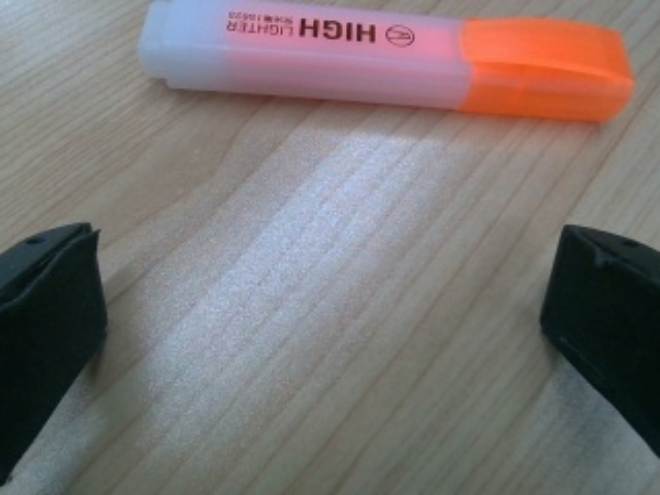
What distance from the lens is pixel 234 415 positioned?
0.281 ft

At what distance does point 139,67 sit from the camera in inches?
4.59

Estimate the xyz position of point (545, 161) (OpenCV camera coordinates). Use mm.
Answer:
(54, -21, 116)

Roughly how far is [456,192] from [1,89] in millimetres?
120

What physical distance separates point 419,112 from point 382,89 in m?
0.014

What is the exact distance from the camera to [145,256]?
96 millimetres

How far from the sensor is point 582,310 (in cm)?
8.0

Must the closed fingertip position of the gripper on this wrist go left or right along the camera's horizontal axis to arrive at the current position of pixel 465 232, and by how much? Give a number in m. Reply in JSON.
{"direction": "right", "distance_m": 0.030}

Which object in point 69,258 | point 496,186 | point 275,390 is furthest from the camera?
point 496,186

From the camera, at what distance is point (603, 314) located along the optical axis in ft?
0.248

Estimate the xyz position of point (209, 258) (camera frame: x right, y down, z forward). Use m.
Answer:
(-0.027, 0.003, 0.098)

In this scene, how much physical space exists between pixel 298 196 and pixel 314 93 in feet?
0.090

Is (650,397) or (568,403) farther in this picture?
(568,403)

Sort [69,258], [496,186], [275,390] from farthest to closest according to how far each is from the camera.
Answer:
[496,186] > [275,390] > [69,258]

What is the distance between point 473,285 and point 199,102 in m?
0.081

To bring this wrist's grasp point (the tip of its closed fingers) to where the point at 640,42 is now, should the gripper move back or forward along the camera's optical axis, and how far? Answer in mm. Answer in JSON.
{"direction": "forward", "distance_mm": 23}

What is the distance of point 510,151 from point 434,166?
21 mm

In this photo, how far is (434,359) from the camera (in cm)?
9.4

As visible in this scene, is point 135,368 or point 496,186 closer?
point 135,368

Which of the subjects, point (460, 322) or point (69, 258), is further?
point (460, 322)

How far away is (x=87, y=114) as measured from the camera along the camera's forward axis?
10.9cm

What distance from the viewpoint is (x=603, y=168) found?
0.117 m

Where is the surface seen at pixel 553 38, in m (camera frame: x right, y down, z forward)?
(0.054, -0.051, 0.112)

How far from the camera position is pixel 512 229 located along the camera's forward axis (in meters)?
0.108

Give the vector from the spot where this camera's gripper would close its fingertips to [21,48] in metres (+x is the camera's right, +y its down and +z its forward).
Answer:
(-0.086, -0.062, 0.003)

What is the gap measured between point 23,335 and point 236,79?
75mm

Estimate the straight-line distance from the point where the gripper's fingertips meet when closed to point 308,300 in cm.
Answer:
1.8
